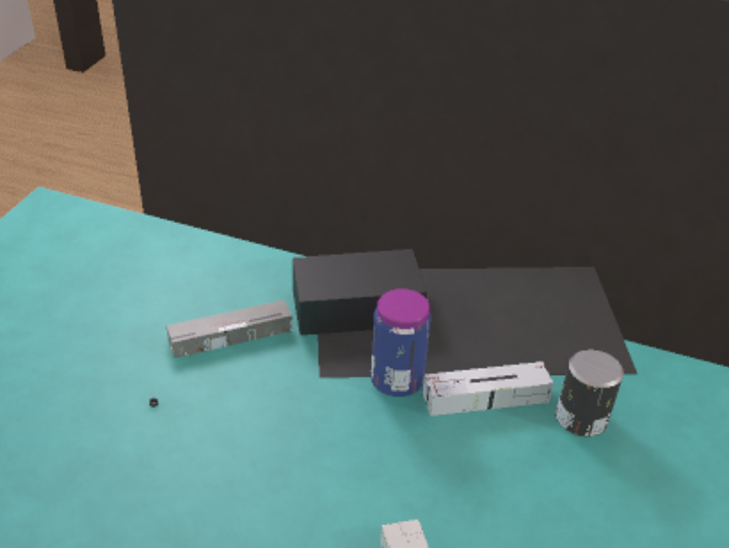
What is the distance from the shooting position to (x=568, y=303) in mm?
1563

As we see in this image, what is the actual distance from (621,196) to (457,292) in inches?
16.02

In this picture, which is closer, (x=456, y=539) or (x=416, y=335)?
(x=456, y=539)

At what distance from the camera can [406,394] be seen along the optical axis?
1.37 metres

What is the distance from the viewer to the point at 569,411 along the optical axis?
4.301 ft

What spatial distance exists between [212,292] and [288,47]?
562mm

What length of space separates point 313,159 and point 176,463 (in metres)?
0.88

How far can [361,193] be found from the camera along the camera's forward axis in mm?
1963

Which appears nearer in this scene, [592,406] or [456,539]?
[456,539]

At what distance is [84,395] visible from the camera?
1.35 meters

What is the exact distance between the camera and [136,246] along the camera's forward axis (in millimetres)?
1646

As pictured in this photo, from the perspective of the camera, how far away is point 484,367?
1.43 meters

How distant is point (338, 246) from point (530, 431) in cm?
85.1

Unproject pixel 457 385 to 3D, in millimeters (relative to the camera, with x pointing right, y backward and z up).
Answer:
(137, -1343, -164)

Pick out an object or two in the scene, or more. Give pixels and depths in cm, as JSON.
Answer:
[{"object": "jar", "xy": [400, 342], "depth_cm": 129.7}, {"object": "box", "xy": [488, 388], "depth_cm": 134.0}]

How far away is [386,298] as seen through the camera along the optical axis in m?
1.32

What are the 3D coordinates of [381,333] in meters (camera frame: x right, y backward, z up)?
(0.024, -1.305, -0.086)
